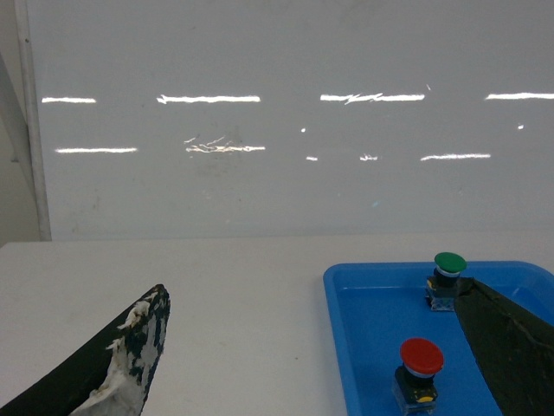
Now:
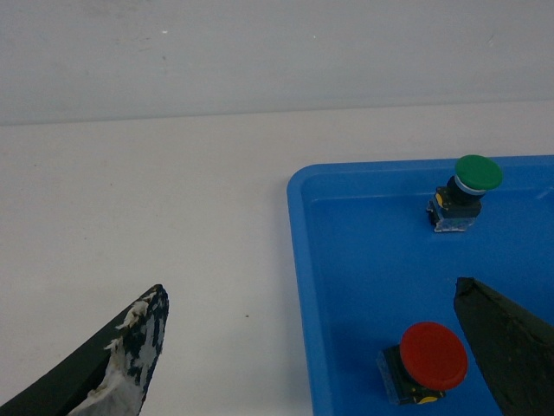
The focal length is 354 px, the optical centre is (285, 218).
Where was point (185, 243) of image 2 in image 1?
[252, 312]
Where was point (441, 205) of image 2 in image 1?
[431, 288]
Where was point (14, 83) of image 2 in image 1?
[142, 214]
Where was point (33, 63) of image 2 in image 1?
[157, 202]
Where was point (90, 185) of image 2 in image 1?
[186, 276]
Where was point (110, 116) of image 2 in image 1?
[197, 237]
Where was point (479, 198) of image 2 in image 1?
[455, 280]
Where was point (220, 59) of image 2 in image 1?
[276, 201]
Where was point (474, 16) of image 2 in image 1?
[446, 175]
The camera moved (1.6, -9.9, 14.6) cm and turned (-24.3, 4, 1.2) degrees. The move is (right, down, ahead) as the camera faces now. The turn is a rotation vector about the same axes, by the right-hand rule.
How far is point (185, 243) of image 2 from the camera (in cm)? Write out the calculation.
In image 1: (252, 312)
Lens distortion: small
Corrected for the turn = (252, 312) rotated by (24.3, -4, -1.2) degrees = (228, 160)
Shift in y = 160 - 243 = -83 px
Pixels from centre = 160 - 218 = -58 px
Depth = (focal length * move down - pixels from centre * move ahead) / shift = (354 * (-9.9) - (-58) * 14.6) / (-83) = (-3504.6 - (-846.8)) / (-83) = -2657.8 / (-83) = 32.0 cm
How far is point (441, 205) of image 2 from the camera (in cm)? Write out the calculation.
In image 1: (431, 288)
Lens distortion: small
Corrected for the turn = (431, 288) rotated by (24.3, -4, -1.2) degrees = (404, 133)
Shift in y = 133 - 205 = -72 px
Pixels from centre = 133 - 218 = -85 px
Depth = (focal length * move down - pixels from centre * move ahead) / shift = (354 * (-9.9) - (-85) * 14.6) / (-72) = (-3504.6 - (-1241)) / (-72) = -2263.6 / (-72) = 31.4 cm
